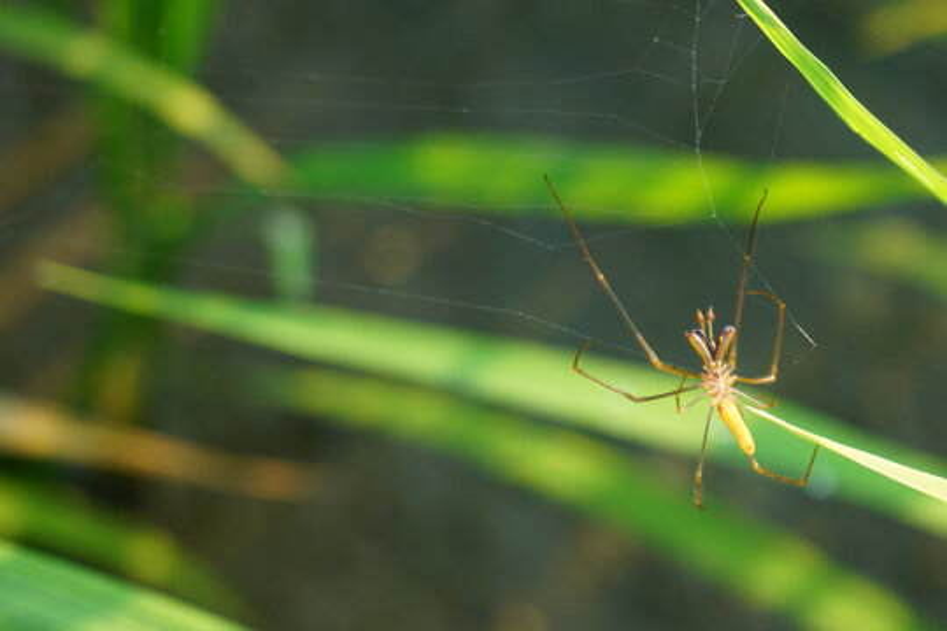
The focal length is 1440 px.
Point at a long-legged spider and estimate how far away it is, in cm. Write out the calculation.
Location: (711, 361)
Endpoints: (546, 179), (802, 484)
Span in the image = √((802 − 546)² + (484 − 179)²) = 398 px
True span ≈ 4.6 cm
Distance = focal length × true span ÷ span in the image = 1440 × 4.6 ÷ 398 = 16.6 cm
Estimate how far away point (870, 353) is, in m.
0.217
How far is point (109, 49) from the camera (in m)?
0.167
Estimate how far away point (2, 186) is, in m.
0.192
